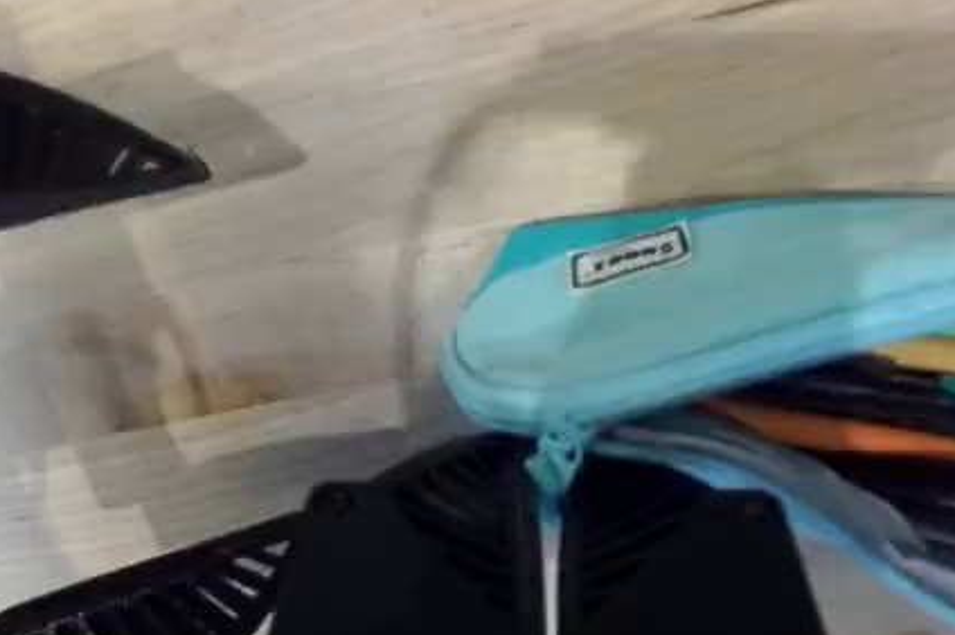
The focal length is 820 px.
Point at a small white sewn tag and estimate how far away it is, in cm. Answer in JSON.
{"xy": [652, 251], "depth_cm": 22.2}
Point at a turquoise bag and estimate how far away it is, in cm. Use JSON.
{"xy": [643, 309], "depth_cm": 21.1}
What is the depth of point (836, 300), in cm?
18.6
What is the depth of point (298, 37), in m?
0.266
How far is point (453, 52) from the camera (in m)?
0.260
